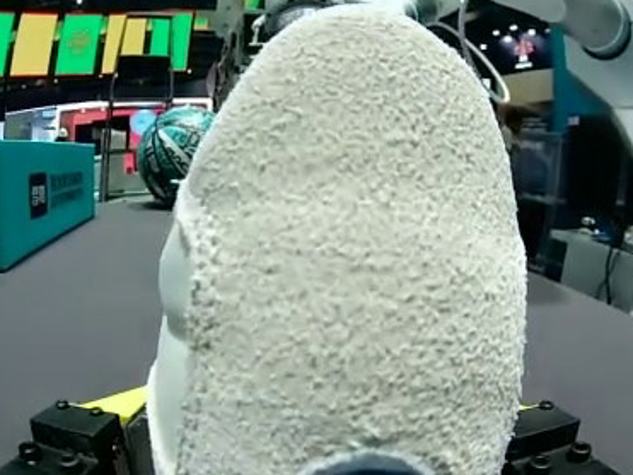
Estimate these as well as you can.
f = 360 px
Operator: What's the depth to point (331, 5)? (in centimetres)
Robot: 34.3 cm
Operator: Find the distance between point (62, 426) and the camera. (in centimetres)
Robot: 5.6 cm
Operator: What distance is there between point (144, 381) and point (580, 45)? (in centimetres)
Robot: 75.1 cm
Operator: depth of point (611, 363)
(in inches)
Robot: 7.0 in
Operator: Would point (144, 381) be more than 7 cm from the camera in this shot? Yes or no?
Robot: yes
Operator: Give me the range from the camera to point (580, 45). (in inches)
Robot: 17.5 in
